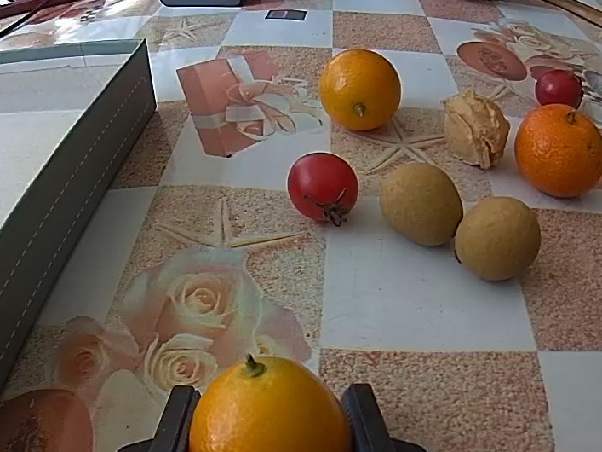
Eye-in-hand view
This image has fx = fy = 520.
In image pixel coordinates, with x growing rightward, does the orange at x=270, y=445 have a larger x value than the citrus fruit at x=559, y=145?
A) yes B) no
B
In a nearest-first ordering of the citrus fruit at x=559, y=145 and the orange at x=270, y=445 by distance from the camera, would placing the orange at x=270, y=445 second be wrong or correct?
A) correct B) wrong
B
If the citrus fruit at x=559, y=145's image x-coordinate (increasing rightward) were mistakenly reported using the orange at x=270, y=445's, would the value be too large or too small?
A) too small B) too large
A
